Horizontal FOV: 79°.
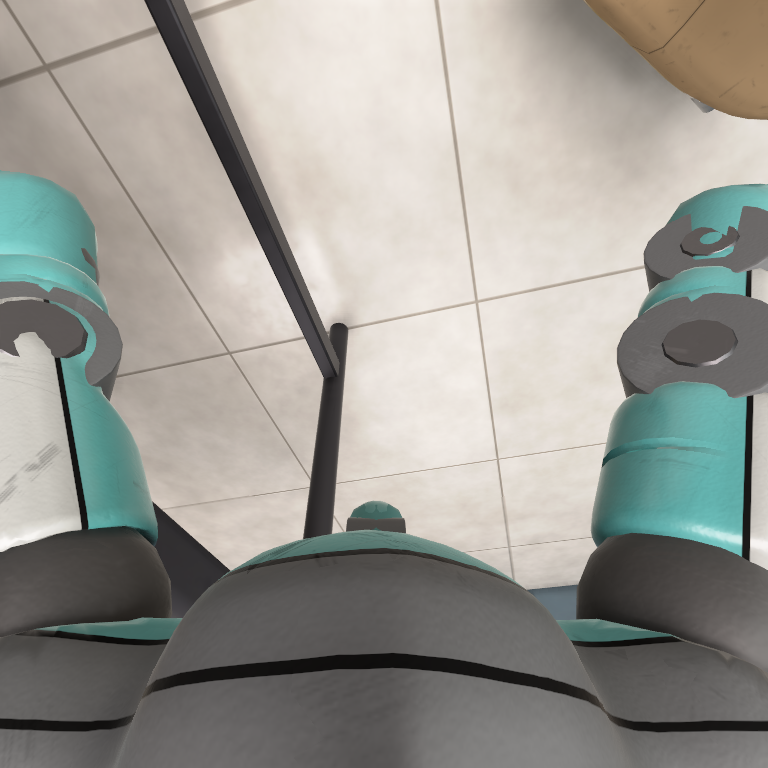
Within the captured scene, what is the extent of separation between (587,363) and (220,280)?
88.9 cm

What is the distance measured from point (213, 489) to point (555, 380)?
112.8cm

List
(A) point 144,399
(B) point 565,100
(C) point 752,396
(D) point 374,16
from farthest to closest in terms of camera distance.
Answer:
1. (A) point 144,399
2. (B) point 565,100
3. (D) point 374,16
4. (C) point 752,396

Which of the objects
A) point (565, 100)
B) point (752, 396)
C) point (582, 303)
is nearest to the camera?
point (752, 396)

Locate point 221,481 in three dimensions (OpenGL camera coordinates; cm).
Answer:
(-53.0, -31.8, -150.7)

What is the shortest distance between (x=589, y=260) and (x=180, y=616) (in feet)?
3.095

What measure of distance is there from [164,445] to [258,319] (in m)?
0.588

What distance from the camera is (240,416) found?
1.285 metres

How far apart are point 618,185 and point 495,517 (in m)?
1.187

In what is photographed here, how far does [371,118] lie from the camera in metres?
0.768

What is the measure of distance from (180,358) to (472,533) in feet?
4.005

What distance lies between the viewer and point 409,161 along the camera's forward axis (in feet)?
2.675

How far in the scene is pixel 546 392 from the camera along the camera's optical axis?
48.21 inches

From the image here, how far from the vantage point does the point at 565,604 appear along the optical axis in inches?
80.78

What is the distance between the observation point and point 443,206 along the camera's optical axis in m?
0.872

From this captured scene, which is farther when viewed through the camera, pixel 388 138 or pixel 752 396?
pixel 388 138

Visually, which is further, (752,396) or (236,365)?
(236,365)

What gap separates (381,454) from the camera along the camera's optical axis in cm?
141.0

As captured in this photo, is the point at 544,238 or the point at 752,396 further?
the point at 544,238

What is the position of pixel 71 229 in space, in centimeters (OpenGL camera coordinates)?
(-5.9, 2.9, -8.7)

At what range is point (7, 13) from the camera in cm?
67.0

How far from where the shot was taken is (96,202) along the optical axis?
86.4cm

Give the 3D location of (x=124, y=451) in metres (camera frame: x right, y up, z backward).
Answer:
(-0.037, -0.010, -0.066)
